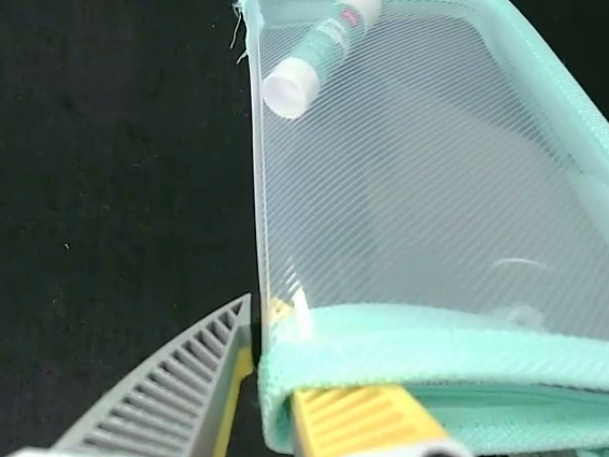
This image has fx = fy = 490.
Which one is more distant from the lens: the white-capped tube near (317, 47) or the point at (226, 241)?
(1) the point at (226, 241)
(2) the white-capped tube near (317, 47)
1

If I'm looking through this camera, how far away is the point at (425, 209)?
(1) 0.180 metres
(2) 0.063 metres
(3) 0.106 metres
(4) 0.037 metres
1

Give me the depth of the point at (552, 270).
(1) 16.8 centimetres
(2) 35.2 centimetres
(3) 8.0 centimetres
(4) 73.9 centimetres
1

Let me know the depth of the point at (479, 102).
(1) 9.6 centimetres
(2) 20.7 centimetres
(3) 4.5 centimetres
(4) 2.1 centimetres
2

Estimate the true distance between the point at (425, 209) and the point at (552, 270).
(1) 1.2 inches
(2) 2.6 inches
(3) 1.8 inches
3

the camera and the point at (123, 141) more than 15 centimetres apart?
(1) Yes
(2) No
1

